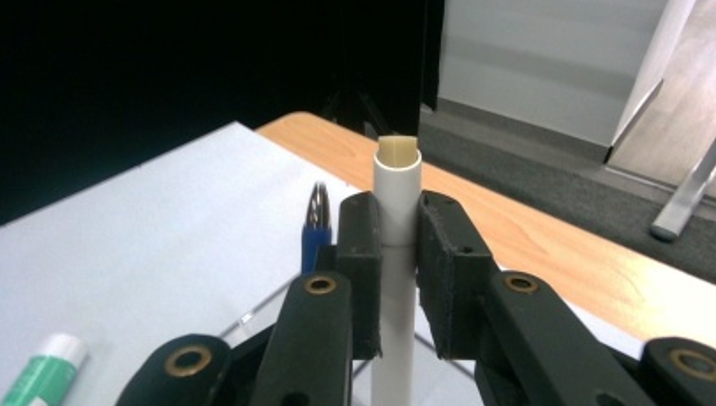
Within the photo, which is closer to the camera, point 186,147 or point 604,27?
point 186,147

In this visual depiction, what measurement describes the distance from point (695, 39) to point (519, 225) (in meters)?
3.07

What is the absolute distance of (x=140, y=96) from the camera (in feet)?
2.81

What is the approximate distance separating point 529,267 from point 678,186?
1.43m

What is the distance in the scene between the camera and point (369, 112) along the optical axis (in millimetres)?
1358

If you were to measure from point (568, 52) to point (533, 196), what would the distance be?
53.0cm

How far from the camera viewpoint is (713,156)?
3.978 feet

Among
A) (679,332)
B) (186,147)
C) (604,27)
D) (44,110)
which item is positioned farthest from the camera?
(604,27)

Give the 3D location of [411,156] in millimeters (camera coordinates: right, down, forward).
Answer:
(13, -11, 94)

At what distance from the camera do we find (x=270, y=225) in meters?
0.33

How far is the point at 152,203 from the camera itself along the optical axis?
1.197 feet

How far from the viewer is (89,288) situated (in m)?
0.29

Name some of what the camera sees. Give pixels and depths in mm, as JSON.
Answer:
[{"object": "white pen", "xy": [397, 283], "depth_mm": 97}]

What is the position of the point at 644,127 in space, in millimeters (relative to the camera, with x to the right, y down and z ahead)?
(1237, -324, 1625)

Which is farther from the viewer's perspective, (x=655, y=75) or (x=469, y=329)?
(x=655, y=75)

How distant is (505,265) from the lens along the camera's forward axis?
1.001 ft

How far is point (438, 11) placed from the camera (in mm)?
1559

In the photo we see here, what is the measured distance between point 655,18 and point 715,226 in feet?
2.18
